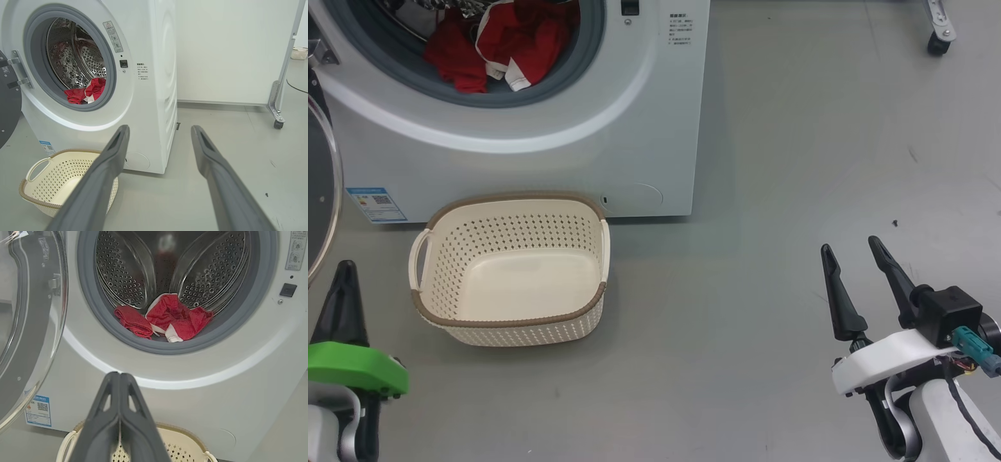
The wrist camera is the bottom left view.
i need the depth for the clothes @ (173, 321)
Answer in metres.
0.534 m.
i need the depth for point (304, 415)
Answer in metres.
0.920 m.
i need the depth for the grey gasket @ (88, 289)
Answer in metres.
0.441 m.
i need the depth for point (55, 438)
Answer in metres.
0.618 m.
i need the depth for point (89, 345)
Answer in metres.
0.499 m.
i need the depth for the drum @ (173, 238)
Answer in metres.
0.659 m.
